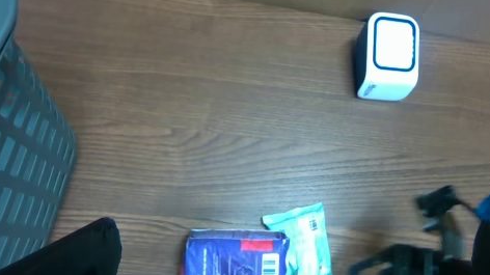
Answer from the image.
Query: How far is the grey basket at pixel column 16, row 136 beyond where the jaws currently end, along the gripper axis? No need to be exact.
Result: 18 cm or so.
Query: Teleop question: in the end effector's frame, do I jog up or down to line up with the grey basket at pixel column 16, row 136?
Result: It's down.
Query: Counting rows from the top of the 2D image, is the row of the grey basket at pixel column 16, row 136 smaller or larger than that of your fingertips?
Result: The row number is smaller for the grey basket at pixel column 16, row 136.
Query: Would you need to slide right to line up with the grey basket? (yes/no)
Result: No
